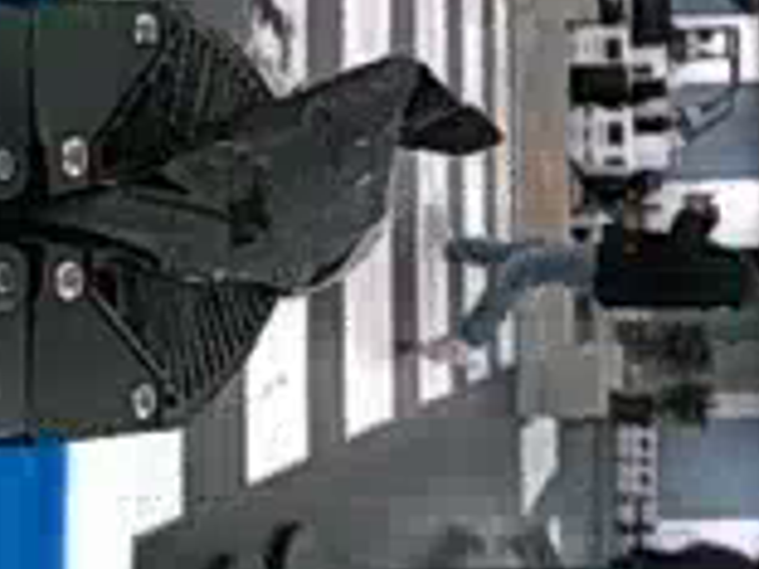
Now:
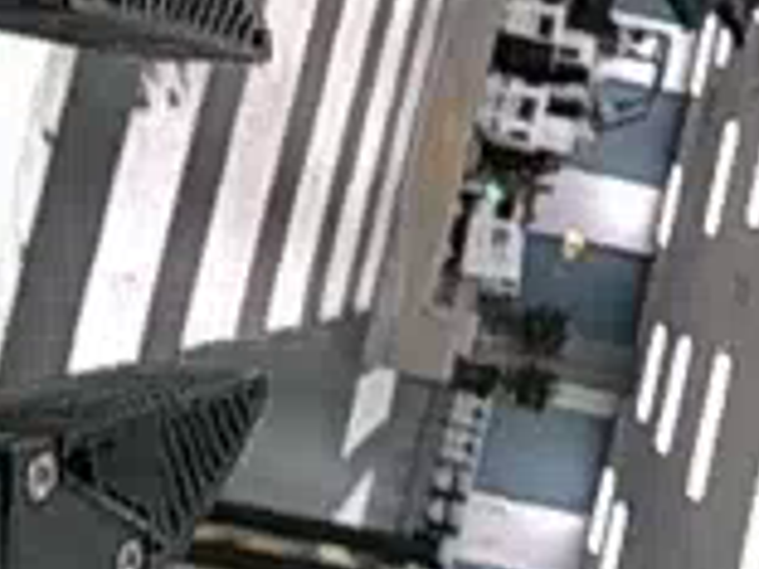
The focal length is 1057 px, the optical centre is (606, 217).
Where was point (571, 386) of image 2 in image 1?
[728, 394]
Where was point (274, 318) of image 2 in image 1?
[426, 392]
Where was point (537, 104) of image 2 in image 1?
[624, 127]
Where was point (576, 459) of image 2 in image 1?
[752, 464]
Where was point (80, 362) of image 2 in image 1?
[256, 469]
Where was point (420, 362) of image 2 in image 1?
[576, 403]
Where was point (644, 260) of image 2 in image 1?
out of view
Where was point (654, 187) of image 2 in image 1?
out of view
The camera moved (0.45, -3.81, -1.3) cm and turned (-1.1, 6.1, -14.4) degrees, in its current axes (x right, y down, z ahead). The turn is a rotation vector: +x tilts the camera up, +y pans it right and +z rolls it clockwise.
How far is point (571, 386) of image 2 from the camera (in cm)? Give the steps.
Match in image 1: (728, 394)
Lens distortion: small
Without the rotation = (728, 394) rotated by (1.1, -6.1, 14.4) degrees = (571, 383)
Disparity in y = 383 − 386 = -3 px, too small to triangulate
Depth ≈ 1192.0 cm
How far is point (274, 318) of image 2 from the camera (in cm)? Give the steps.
Match in image 1: (426, 392)
Lens distortion: small
Without the rotation = (426, 392) rotated by (1.1, -6.1, 14.4) degrees = (273, 310)
Disparity in y = 310 − 318 = -8 px, too small to triangulate
Depth ≈ 388.3 cm
